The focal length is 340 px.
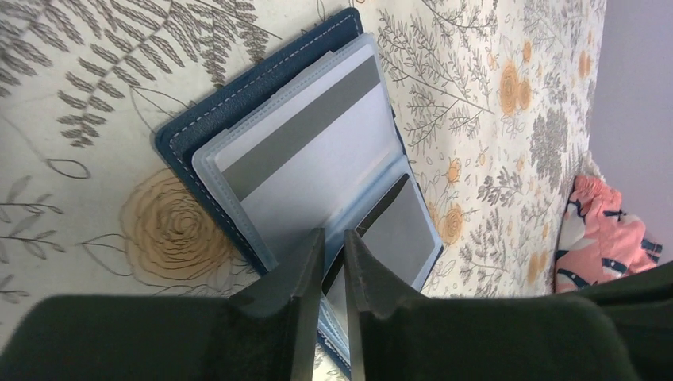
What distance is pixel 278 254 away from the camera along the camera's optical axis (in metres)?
0.133

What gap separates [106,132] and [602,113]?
721 millimetres

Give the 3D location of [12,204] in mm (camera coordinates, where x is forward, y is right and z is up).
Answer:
(82, -80, -2)

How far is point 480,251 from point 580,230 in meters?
0.273

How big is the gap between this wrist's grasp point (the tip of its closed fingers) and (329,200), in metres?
0.016

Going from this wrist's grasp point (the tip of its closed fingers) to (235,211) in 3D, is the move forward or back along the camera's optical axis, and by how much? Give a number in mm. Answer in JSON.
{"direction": "back", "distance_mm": 33}

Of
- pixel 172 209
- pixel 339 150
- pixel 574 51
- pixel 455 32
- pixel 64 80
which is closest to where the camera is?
pixel 64 80

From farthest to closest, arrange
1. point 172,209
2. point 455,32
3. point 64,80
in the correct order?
point 455,32, point 172,209, point 64,80

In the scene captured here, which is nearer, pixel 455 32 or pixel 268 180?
pixel 268 180

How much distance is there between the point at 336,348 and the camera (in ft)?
0.530

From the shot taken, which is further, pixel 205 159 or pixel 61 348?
pixel 205 159

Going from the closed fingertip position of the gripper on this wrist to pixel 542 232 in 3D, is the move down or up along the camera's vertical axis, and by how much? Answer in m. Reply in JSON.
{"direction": "down", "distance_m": 0.029}

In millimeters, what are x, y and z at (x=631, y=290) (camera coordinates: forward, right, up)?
(146, 127, -42)

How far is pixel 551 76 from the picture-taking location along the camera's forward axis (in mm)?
385

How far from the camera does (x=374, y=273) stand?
0.095 m

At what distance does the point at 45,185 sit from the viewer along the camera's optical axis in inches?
3.40

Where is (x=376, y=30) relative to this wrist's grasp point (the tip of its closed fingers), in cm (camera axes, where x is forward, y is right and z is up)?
(2.0, 2.1, 10.0)

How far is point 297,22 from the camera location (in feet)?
0.445

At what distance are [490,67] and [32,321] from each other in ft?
0.978

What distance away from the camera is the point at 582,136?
52.3 cm

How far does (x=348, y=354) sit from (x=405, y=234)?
0.068 meters

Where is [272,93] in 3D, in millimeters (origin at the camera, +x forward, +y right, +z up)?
(127, -24, 38)

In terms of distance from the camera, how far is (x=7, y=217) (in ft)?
0.269

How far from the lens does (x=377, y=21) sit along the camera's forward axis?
169mm

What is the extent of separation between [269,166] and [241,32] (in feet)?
0.158

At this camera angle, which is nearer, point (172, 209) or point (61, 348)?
point (61, 348)

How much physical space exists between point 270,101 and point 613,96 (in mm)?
678
